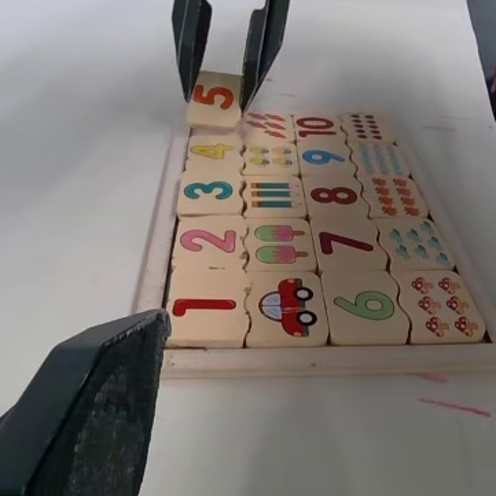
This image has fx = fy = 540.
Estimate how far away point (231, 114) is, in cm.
29.5
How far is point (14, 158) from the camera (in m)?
0.26
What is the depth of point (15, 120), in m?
0.30
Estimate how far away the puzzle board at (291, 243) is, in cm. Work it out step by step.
True size ≈ 13.0 cm
Opposite edges: (149, 246), (459, 240)
Size in pixels = sqrt((459 - 149)^2 + (246 - 240)^2) = 310 px
Distance = focal length * true size / size in pixels = 540 * 13.0 / 310 = 22.6 cm
